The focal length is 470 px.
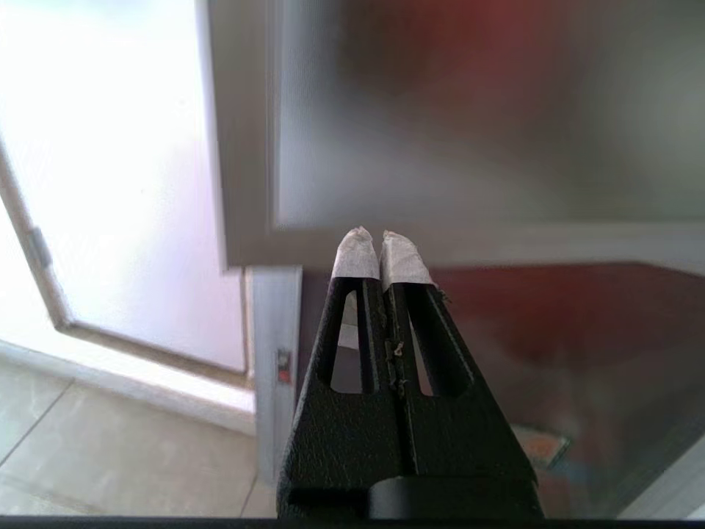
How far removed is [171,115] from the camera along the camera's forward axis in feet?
2.526

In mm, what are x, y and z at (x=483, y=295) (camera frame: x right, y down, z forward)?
(151, 36, 555)

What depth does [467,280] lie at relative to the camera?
0.551 metres

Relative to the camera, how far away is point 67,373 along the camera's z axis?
1282mm

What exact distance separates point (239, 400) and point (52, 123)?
0.722 m

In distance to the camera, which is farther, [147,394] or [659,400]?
[147,394]

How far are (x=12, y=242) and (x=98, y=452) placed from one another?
1.785ft

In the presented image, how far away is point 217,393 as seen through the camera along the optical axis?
3.877 feet

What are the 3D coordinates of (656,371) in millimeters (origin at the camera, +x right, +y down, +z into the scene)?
(347, 122, 551)

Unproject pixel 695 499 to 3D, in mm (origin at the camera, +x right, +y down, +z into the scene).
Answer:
(453, 311, 639)

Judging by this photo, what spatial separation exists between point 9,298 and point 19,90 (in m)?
0.590

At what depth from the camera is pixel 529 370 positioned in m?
0.603

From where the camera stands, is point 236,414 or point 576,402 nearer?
point 576,402

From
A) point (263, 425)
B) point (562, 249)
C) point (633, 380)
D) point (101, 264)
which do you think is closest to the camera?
point (562, 249)

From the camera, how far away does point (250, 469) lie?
1.171 meters

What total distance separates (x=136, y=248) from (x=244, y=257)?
0.795 m

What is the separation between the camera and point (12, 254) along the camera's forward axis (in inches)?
41.48

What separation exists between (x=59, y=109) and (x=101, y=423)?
803mm

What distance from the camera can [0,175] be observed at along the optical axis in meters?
0.938

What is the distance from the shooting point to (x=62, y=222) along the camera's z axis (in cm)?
99.2

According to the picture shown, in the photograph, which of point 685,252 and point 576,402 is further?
point 576,402

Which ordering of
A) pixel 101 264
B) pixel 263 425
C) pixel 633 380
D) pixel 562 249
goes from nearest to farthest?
pixel 562 249, pixel 633 380, pixel 263 425, pixel 101 264

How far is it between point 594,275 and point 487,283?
4.26 inches
